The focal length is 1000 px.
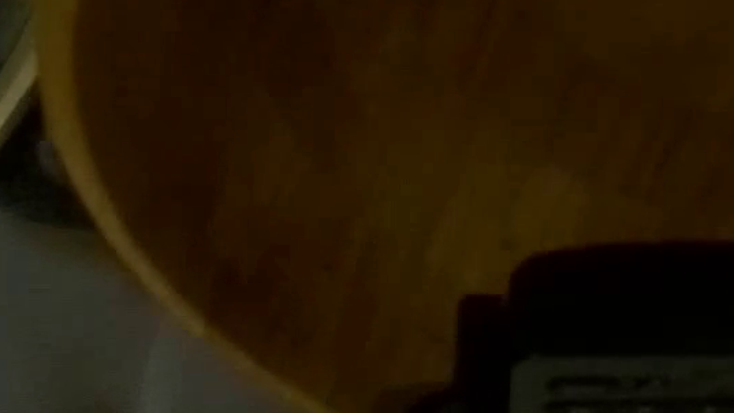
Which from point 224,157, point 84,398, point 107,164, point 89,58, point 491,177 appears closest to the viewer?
point 89,58

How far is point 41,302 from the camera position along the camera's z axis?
19.45 inches

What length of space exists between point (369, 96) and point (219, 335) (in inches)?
3.04

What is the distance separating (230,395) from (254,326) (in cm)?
14.4

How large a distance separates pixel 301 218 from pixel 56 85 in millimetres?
98

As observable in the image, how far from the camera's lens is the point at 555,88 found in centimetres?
29.6

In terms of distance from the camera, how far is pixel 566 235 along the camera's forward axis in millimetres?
313

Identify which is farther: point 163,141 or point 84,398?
point 84,398

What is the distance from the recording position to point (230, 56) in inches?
9.59

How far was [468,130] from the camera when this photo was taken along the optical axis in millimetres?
298

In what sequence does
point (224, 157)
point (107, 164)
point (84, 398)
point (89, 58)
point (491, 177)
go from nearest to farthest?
point (89, 58), point (107, 164), point (224, 157), point (491, 177), point (84, 398)

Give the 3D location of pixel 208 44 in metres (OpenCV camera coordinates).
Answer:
(-0.035, -0.037, 0.234)

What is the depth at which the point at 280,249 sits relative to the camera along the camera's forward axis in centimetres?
28.9

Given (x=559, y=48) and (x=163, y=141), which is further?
(x=559, y=48)

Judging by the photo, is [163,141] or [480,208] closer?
[163,141]

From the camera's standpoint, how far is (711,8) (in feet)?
0.88

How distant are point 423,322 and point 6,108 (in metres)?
0.16

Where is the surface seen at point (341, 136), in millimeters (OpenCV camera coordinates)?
(-7, -20, 287)

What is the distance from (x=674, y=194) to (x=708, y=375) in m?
0.17

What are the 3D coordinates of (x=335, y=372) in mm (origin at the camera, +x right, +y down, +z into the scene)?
(-9, 50, 302)

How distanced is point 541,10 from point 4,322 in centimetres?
33.3

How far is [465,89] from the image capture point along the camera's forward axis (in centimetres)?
29.1

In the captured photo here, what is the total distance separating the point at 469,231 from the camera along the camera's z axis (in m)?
0.31
